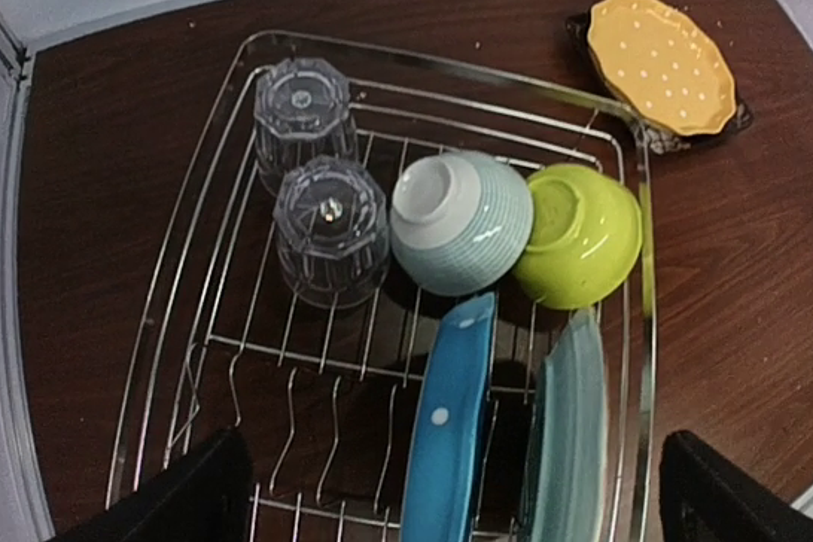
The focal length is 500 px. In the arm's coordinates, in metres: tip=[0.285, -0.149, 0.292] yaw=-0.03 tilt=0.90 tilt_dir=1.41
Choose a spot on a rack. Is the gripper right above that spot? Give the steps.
Rack: pixel (319, 384)
Where the gripper would land: (412, 453)
Gap right in the image ≈ -0.055 m
Gap up in the image ≈ 0.043 m
Image right, in the arm's axes = (cos(yaw), sin(yaw)) = (cos(-0.03), sin(-0.03)) = (1.000, -0.030)
Image up, in the arm's axes = (-sin(yaw), cos(yaw)) = (0.030, 1.000)
Move = gap right × image right + gap up × image up = -0.055 × (1.000, -0.030) + 0.043 × (0.030, 1.000) = (-0.054, 0.045) m
Goal = tip + move = (0.285, -0.149) + (-0.054, 0.045) = (0.231, -0.104) m
Distance to move = √((-0.054)² + 0.045²) = 0.070 m
Lined up (within 0.02 m)? 0.070 ≥ 0.02, so no
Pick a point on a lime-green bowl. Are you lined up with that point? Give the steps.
Lime-green bowl: pixel (582, 249)
Where the gripper would land: (412, 453)
Gap right in the image ≈ 0.117 m
Gap up in the image ≈ 0.127 m
Image right, in the arm's axes = (cos(yaw), sin(yaw)) = (cos(-0.03), sin(-0.03)) = (1.000, -0.030)
Image up, in the arm's axes = (-sin(yaw), cos(yaw)) = (0.030, 1.000)
Move = gap right × image right + gap up × image up = 0.117 × (1.000, -0.030) + 0.127 × (0.030, 1.000) = (0.121, 0.123) m
Goal = tip + move = (0.285, -0.149) + (0.121, 0.123) = (0.406, -0.026) m
Distance to move = √(0.121² + 0.123²) = 0.173 m
Lined up (within 0.02 m)? 0.173 ≥ 0.02, so no
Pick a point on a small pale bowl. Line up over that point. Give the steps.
Small pale bowl: pixel (460, 213)
Where the gripper would land: (412, 453)
Gap right in the image ≈ 0.035 m
Gap up in the image ≈ 0.146 m
Image right, in the arm's axes = (cos(yaw), sin(yaw)) = (cos(-0.03), sin(-0.03)) = (1.000, -0.030)
Image up, in the arm's axes = (-sin(yaw), cos(yaw)) = (0.030, 1.000)
Move = gap right × image right + gap up × image up = 0.035 × (1.000, -0.030) + 0.146 × (0.030, 1.000) = (0.039, 0.145) m
Goal = tip + move = (0.285, -0.149) + (0.039, 0.145) = (0.324, -0.004) m
Distance to move = √(0.039² + 0.145²) = 0.150 m
Already lined up (within 0.02 m)? 0.150 ≥ 0.02, so no
